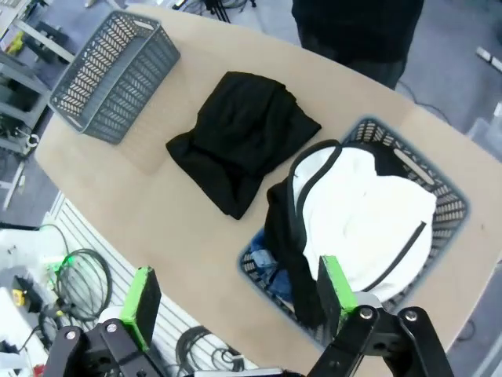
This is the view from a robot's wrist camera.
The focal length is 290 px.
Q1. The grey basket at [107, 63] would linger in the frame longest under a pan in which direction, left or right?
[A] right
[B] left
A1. B

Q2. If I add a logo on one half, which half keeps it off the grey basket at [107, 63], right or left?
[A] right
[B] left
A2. A

